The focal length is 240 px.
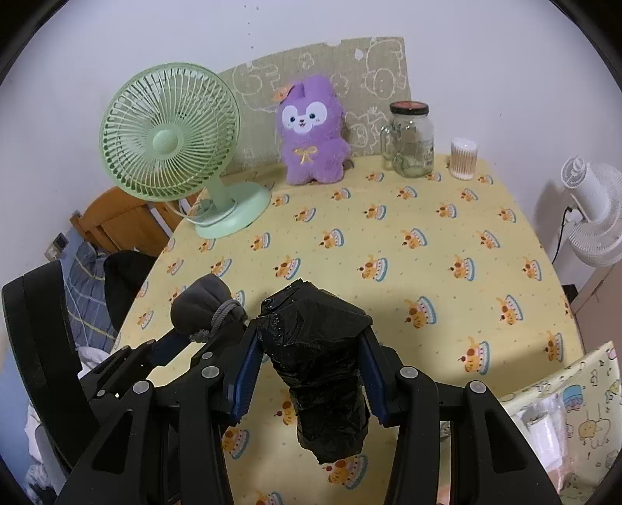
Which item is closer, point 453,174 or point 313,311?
point 313,311

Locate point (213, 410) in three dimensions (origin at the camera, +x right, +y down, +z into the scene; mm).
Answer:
(-30, 46, 62)

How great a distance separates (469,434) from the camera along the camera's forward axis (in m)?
0.046

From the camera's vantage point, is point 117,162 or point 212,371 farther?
point 117,162

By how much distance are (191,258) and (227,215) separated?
10.4cm

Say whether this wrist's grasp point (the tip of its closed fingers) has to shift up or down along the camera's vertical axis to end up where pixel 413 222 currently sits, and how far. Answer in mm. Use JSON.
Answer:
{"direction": "up", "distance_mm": 102}

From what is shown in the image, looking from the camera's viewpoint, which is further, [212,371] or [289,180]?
[289,180]

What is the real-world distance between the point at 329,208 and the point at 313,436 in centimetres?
34.9

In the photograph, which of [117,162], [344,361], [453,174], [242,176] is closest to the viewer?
[344,361]

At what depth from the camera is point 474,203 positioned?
1.061 feet

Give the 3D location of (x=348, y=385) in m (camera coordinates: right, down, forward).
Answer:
(0.019, 0.058, 0.104)

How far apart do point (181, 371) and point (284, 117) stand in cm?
45.8

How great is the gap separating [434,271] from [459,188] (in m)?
0.210

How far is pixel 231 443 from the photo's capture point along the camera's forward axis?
7.36 inches

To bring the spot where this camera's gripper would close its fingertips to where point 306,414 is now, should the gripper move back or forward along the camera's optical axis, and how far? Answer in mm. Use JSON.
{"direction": "back", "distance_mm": 27}

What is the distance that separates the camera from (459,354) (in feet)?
0.634

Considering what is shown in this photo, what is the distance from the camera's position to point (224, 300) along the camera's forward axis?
6.92 inches

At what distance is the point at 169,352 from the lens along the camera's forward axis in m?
0.149

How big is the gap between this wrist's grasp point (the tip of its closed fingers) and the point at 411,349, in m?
0.139

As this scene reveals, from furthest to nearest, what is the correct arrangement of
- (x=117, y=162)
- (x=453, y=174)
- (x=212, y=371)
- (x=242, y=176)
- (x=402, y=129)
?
(x=242, y=176) > (x=453, y=174) > (x=402, y=129) > (x=117, y=162) > (x=212, y=371)

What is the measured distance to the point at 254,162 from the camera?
0.553m

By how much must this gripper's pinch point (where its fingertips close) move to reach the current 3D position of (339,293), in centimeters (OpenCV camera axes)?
(3.5, -0.5, 15.1)

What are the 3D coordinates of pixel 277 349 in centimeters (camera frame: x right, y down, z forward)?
(-1.4, 3.6, 9.9)

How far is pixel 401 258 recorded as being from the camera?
0.290 meters

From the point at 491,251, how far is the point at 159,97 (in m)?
0.484

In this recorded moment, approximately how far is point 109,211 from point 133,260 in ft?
0.882

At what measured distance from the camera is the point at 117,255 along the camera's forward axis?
645mm
